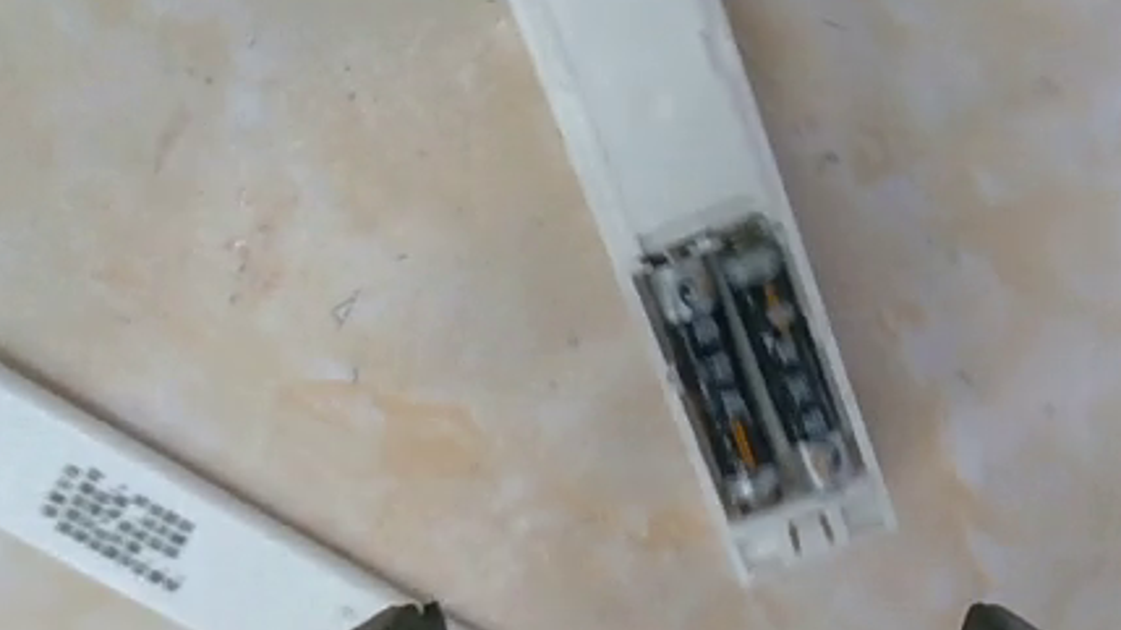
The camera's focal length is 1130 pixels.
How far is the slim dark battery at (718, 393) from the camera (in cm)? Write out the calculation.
True span ≈ 4.3 cm
Endpoints: (673, 258), (757, 505)
Apparent span = √((757 − 673)² + (505 − 258)²) = 261 px
Depth = focal length × true span ÷ apparent span = 1130 × 4.3 ÷ 261 = 18.6 cm
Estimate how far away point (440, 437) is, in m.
0.207
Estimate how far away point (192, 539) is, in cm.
21.0
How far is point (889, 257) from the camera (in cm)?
19.9
